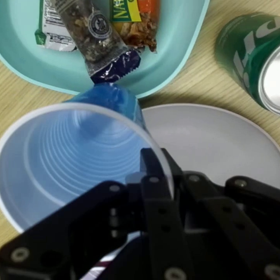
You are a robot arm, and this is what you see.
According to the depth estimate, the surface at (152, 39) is 25 cm from the camera.
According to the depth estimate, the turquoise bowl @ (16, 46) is 26 cm from the camera.
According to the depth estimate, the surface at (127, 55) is 22 cm from the camera.
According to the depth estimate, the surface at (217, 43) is 27 cm from the camera.
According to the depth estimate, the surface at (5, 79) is 29 cm from the camera.
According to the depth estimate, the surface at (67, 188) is 19 cm from the camera.
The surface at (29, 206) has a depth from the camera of 17 cm.
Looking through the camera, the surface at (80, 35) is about 21 cm away.
